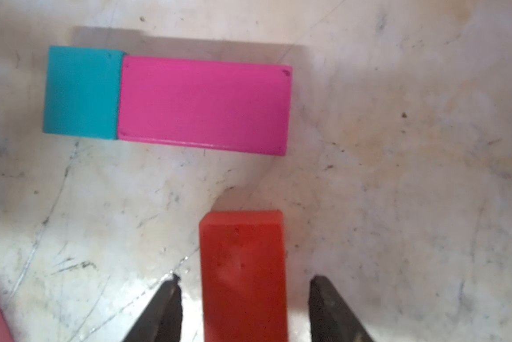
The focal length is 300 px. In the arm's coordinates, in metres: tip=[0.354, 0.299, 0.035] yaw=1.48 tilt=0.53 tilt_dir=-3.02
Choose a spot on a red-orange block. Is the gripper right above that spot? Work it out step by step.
Red-orange block: at (243, 261)
Spot straight below the gripper: (244, 294)
Gap right in the image ≈ 0.000 m
Gap up in the image ≈ 0.010 m
Image right, in the arm's axes = (cos(yaw), sin(yaw)) = (cos(1.48), sin(1.48)) = (0.091, 0.996)
Image up, in the arm's axes = (-sin(yaw), cos(yaw)) = (-0.996, 0.091)
Move = gap right × image right + gap up × image up = 0.000 × (0.091, 0.996) + 0.010 × (-0.996, 0.091) = (-0.010, 0.001) m
New position = tip + move = (0.354, 0.299) + (-0.010, 0.001) = (0.344, 0.300) m
Length of the move = √((-0.010)² + 0.001²) = 0.010 m
Lined up (within 0.02 m)? 0.010 < 0.02, so yes
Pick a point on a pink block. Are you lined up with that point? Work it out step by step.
Pink block: at (199, 103)
Spot straight below the gripper: (244, 294)
Gap right in the image ≈ -0.016 m
Gap up in the image ≈ 0.061 m
Image right, in the arm's axes = (cos(yaw), sin(yaw)) = (cos(1.48), sin(1.48)) = (0.091, 0.996)
Image up, in the arm's axes = (-sin(yaw), cos(yaw)) = (-0.996, 0.091)
Move = gap right × image right + gap up × image up = -0.016 × (0.091, 0.996) + 0.061 × (-0.996, 0.091) = (-0.062, -0.010) m
New position = tip + move = (0.354, 0.299) + (-0.062, -0.010) = (0.292, 0.289) m
Length of the move = √((-0.062)² + (-0.010)²) = 0.063 m
Lined up (within 0.02 m)? 0.063 ≥ 0.02, so no
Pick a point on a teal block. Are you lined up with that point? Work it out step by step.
Teal block: at (83, 72)
Spot straight below the gripper: (244, 294)
Gap right in the image ≈ -0.058 m
Gap up in the image ≈ 0.071 m
Image right, in the arm's axes = (cos(yaw), sin(yaw)) = (cos(1.48), sin(1.48)) = (0.091, 0.996)
Image up, in the arm's axes = (-sin(yaw), cos(yaw)) = (-0.996, 0.091)
Move = gap right × image right + gap up × image up = -0.058 × (0.091, 0.996) + 0.071 × (-0.996, 0.091) = (-0.076, -0.051) m
New position = tip + move = (0.354, 0.299) + (-0.076, -0.051) = (0.278, 0.248) m
Length of the move = √((-0.076)² + (-0.051)²) = 0.092 m
Lined up (within 0.02 m)? 0.092 ≥ 0.02, so no
